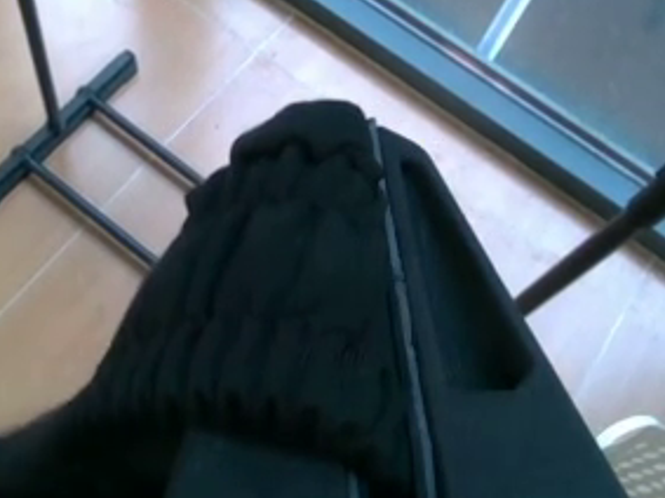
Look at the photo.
Along the camera's viewing axis, the spot at pixel (560, 64) is 1.22m out.
The z-distance from the camera to the spot at pixel (520, 88) is 1.29m.
distance from the spot at pixel (3, 320) to the spot at pixel (560, 64) is roughly 0.95m
The distance separating the spot at pixel (48, 337) and the spot at pixel (529, 144) is roughly 0.83m.
